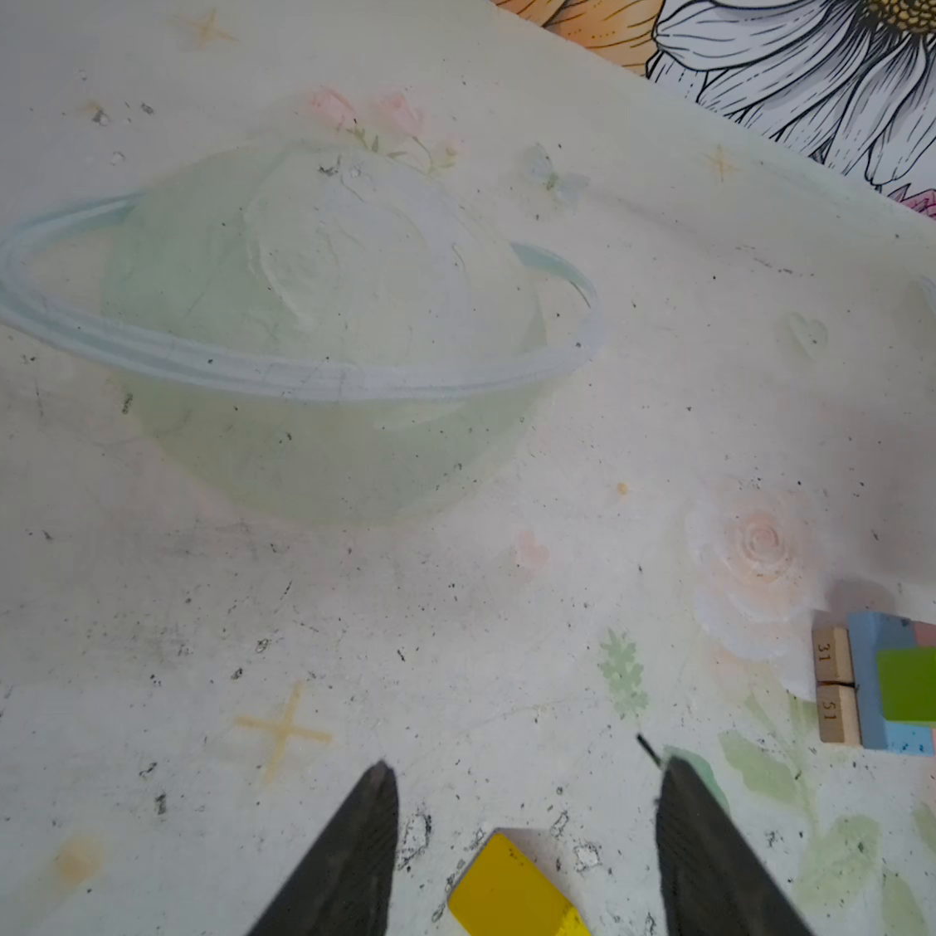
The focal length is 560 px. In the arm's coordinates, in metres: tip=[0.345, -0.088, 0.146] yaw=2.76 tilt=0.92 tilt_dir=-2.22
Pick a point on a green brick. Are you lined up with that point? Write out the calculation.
Green brick: pixel (918, 675)
Spot straight below the gripper: (406, 769)
Offset right in the image ≈ 0.212 m
Offset up in the image ≈ 0.032 m
Image right, in the arm's axes = (cos(yaw), sin(yaw)) = (cos(2.76), sin(2.76)) = (-0.928, 0.372)
Image up, in the arm's axes = (-sin(yaw), cos(yaw)) = (-0.372, -0.928)
Move = offset right × image right + offset up × image up = 0.212 × (-0.928, 0.372) + 0.032 × (-0.372, -0.928) = (-0.209, 0.049) m
New position = tip + move = (0.345, -0.088) + (-0.209, 0.049) = (0.136, -0.039) m
Length of the move = √((-0.209)² + 0.049²) = 0.215 m
Lined up (within 0.02 m)? 0.215 ≥ 0.02, so no
